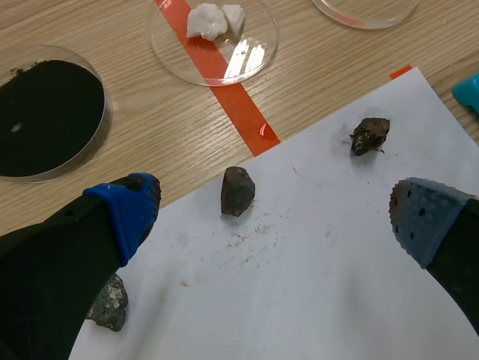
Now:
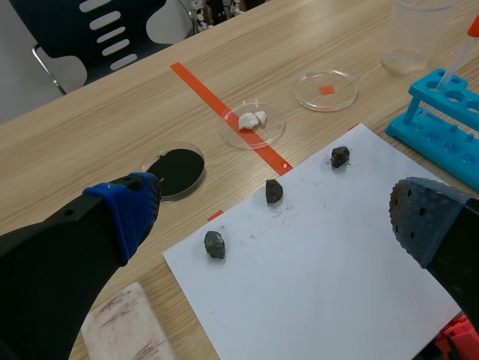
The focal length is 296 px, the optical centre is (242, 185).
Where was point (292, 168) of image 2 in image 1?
[278, 142]
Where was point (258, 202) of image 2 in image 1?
[205, 210]
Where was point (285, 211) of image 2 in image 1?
[253, 235]
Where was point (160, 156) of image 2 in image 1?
[19, 71]
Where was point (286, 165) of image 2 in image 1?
[268, 134]
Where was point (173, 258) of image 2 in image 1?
hidden
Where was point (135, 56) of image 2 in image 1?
out of view
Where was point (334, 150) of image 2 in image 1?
[363, 123]
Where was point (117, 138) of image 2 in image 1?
out of view
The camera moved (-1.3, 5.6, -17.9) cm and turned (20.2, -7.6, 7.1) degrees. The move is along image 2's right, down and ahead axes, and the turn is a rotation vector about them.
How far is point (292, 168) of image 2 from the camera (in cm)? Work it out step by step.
In image 1: (278, 142)
Lens distortion: small
Corrected for the turn = (278, 142) rotated by (-20.2, 7.6, -7.1) degrees = (320, 241)
Disparity in y = 241 - 168 = 73 px
Pixels from centre = 241 - 185 = 56 px
Depth = (focal length * move down - pixels from centre * move ahead) / disparity = (296 * 5.6 - 56 * (-17.9)) / 73 = (1657.6 - (-1002.4)) / 73 = 2660 / 73 = 36.4 cm
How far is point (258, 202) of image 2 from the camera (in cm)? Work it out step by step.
In image 1: (205, 210)
Lens distortion: small
Corrected for the turn = (205, 210) rotated by (-20.2, 7.6, -7.1) degrees = (254, 325)
Disparity in y = 325 - 202 = 123 px
Pixels from centre = 325 - 185 = 140 px
Depth = (focal length * move down - pixels from centre * move ahead) / disparity = (296 * 5.6 - 140 * (-17.9)) / 123 = (1657.6 - (-2506)) / 123 = 4163.6 / 123 = 33.9 cm
